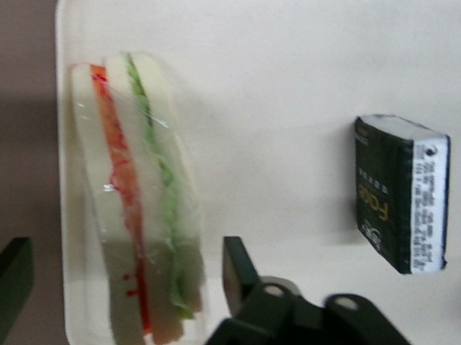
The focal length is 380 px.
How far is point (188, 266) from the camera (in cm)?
15.6
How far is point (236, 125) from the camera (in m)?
0.239
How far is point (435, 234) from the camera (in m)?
0.203
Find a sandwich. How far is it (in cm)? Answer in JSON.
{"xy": [142, 190], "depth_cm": 17.1}
